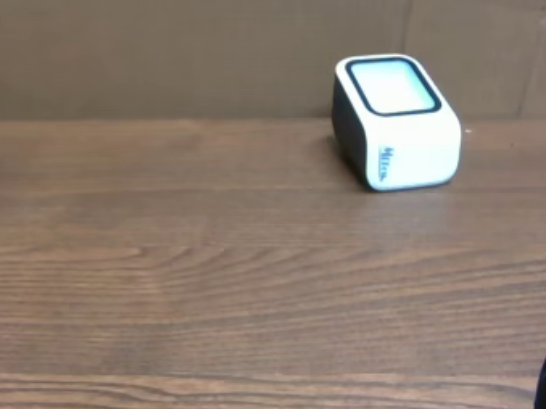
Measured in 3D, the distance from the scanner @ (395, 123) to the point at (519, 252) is 0.141 m.
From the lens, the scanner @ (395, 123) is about 0.459 m away.
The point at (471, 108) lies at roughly 0.630 m from the camera.
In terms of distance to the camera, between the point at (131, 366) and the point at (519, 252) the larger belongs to the point at (519, 252).
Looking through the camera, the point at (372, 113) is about 0.464 m away.
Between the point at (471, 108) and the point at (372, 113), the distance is 0.222 m.
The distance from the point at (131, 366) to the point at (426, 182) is 0.307 m.
